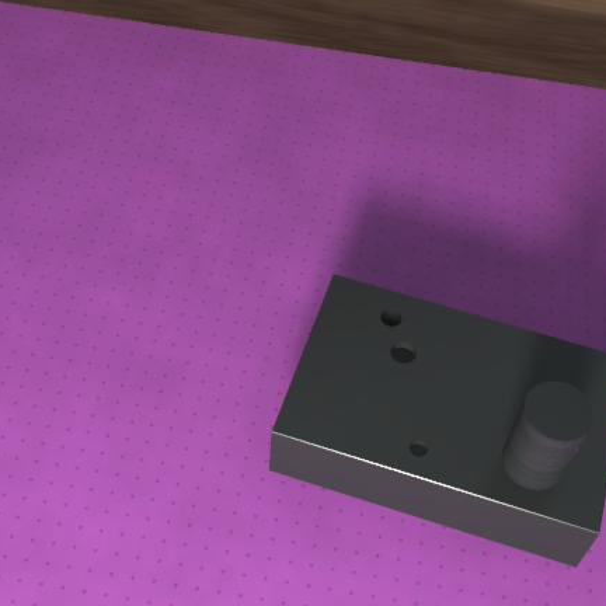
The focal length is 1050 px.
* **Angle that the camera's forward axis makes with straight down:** 37 degrees
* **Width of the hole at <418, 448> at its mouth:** 1 cm
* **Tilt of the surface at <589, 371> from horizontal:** 0 degrees
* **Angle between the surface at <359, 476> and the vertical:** 0 degrees
